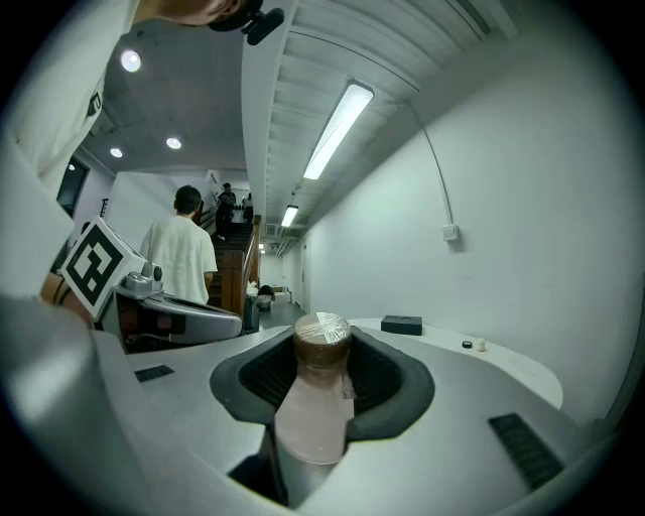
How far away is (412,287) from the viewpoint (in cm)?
101.8

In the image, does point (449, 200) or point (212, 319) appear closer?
point (212, 319)

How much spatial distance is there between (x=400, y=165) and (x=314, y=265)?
2.54m

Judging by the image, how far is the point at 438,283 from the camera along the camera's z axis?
32.28 inches

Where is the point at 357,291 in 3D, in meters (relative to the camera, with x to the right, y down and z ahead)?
(0.403, 0.424, 1.727)

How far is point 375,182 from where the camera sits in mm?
1424

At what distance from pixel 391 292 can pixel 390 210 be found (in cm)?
71.5

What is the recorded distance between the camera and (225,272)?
3.631 ft

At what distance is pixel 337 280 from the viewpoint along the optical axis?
2242 mm

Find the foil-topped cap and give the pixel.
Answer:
(320, 332)

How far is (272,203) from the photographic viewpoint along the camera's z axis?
10.121ft

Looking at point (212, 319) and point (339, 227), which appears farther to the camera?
point (339, 227)

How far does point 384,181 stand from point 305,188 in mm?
1642

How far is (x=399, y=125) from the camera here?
3.388ft

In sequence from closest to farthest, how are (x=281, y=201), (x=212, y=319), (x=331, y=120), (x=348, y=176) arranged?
(x=212, y=319) → (x=331, y=120) → (x=348, y=176) → (x=281, y=201)

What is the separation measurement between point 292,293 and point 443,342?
179.45 inches

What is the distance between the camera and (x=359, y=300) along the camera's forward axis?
5.496 ft

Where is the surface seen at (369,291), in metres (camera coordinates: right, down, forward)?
(0.480, 0.374, 1.511)
